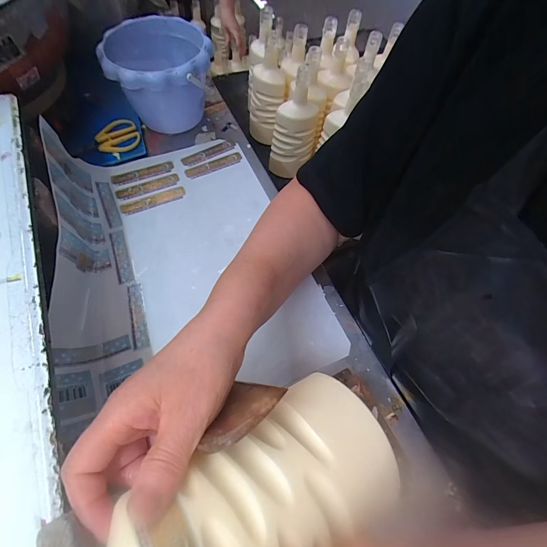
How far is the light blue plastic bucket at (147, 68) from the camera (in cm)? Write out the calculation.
Opposite edges: (158, 15), (158, 132)
Actual size ≈ 18.4 cm
Size in pixels = 132 - 15 = 117 px
Focal length ≈ 310 px
Depth = focal length * actual size / size in pixels = 310 * 18.4 / 117 = 48.8 cm
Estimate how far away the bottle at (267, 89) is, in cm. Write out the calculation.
Opposite edges: (269, 34), (269, 146)
Actual size ≈ 28.3 cm
Size in pixels = 146 - 34 = 112 px
Depth = focal length * actual size / size in pixels = 310 * 28.3 / 112 = 78.3 cm
